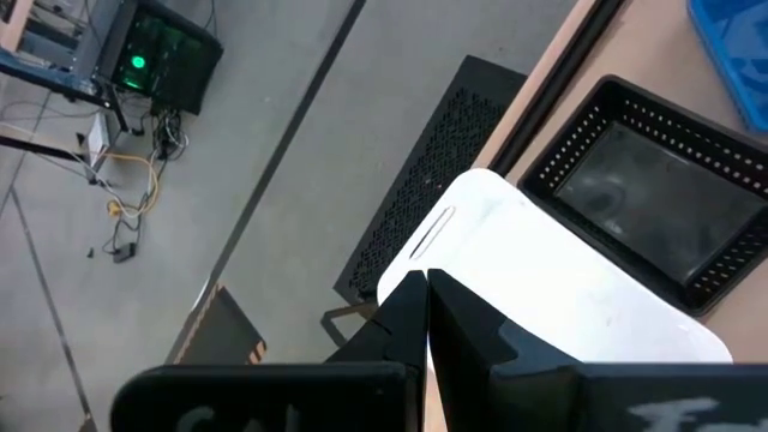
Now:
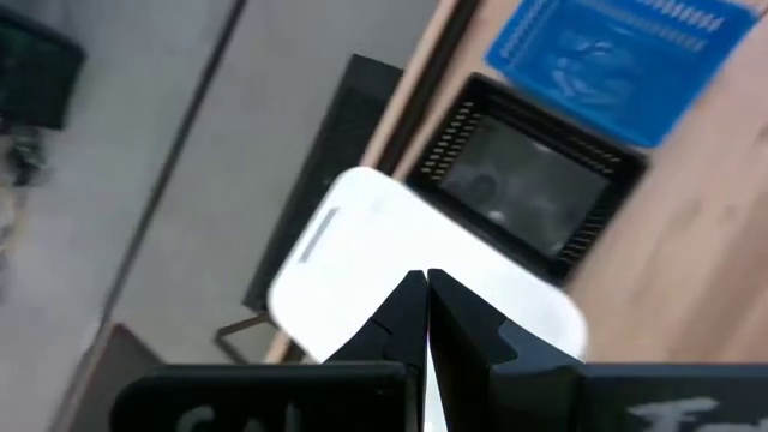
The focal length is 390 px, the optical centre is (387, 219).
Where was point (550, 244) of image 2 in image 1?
[684, 267]
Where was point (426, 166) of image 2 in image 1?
[544, 171]
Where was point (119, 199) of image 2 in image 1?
[234, 179]
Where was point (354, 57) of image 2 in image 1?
[467, 58]
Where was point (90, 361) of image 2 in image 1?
[197, 318]
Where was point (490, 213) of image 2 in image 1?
[611, 226]
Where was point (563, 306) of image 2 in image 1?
[698, 337]
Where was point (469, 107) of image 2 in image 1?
[596, 112]
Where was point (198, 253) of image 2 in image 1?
[295, 235]
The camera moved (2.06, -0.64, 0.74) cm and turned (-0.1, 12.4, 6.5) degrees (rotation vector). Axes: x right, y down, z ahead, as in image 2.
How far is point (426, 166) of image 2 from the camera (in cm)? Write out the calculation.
Match in image 1: (544, 171)
Lens distortion: small
With the camera's turn undone = (544, 171) rotated by (0.1, -12.4, -6.5) degrees = (447, 161)
Disparity in x = 447 - 426 = 21 px
Pixels from centre = 447 - 387 = 60 px
Depth = (focal length * move right - pixels from centre * move ahead) / disparity = (390 * 2.06 - 60 * 0.74) / 21 = (803.4 - 44.4) / 21 = 759 / 21 = 36.1 cm
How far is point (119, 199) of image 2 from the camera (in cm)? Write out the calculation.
Match in image 1: (234, 179)
Lens distortion: small
With the camera's turn undone = (234, 179) rotated by (0.1, -12.4, -6.5) degrees = (122, 198)
Disparity in x = 122 - 119 = 3 px, too small to triangulate
Depth by eye ~ 190.3 cm
